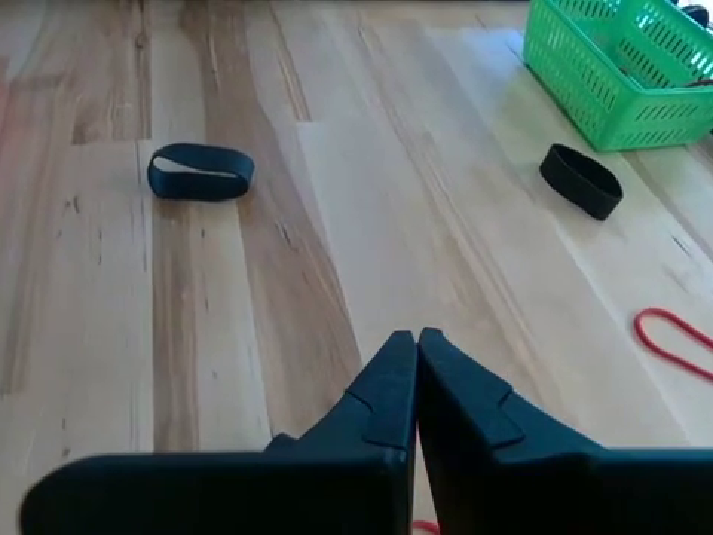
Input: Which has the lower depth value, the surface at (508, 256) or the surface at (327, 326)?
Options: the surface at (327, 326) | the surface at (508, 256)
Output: the surface at (327, 326)
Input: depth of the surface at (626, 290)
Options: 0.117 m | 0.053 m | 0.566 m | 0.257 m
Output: 0.257 m
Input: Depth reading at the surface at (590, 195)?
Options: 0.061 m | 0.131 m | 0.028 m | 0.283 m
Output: 0.283 m
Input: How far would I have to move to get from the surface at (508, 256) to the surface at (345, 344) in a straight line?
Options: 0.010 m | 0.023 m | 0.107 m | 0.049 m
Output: 0.107 m
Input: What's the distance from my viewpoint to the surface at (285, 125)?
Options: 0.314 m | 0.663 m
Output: 0.314 m
